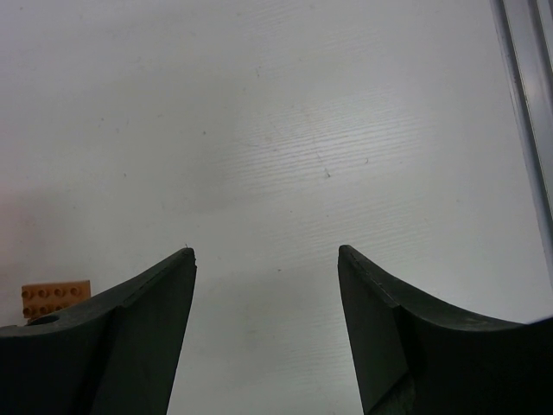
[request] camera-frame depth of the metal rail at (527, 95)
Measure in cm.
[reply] Approximately 30.8 cm.
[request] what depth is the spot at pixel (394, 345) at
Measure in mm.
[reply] The camera is 77 mm from the spot at pixel (394, 345).
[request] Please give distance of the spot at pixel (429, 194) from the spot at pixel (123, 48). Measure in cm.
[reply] I'd say 32.2 cm.
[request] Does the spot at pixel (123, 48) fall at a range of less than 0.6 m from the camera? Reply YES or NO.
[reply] YES
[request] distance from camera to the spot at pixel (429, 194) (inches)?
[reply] Approximately 12.3 in.
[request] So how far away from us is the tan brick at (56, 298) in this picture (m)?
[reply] That's 0.322 m.
